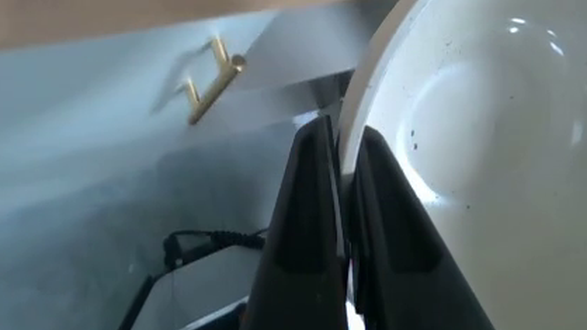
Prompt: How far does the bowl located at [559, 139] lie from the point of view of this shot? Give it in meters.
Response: That's 0.166 meters.

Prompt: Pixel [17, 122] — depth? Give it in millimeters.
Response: I'd estimate 311 millimeters.

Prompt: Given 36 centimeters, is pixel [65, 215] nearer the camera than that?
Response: Nope

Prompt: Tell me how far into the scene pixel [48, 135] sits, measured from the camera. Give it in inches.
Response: Roughly 14.5 inches.

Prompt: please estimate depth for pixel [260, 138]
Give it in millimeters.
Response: Roughly 1017 millimeters.

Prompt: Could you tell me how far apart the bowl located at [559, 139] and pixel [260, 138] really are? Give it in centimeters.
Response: Close to 87.0 centimeters.

